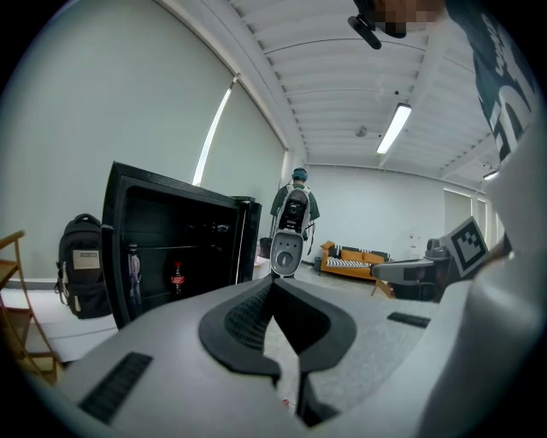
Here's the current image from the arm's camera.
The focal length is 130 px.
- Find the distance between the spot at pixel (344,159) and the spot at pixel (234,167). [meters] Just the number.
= 3.0
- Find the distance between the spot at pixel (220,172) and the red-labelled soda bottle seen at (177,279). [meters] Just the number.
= 1.0
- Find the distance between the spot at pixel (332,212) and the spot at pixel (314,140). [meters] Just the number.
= 1.8
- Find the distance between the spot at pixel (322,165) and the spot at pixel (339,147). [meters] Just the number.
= 0.8
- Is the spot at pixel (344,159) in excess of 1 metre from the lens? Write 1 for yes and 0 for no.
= 1
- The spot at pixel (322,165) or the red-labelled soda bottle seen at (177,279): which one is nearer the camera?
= red-labelled soda bottle seen at (177,279)
